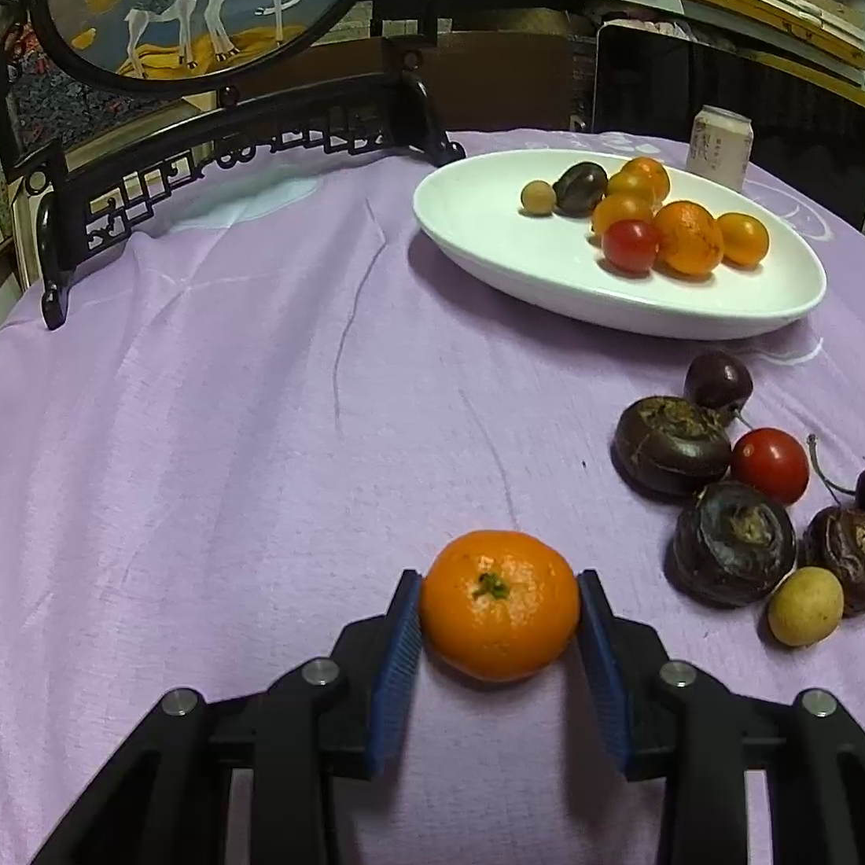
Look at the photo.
Imagine a barrier running down the right edge of the frame. Which would be nearer to it sideways, the orange at pixel 498,599 or the red tomato at pixel 770,461?
=> The red tomato.
If the orange at pixel 498,599 and the red tomato at pixel 770,461 traded places, would the orange at pixel 498,599 then be on the left or right of the red tomato at pixel 770,461 in the photo?
=> Right.
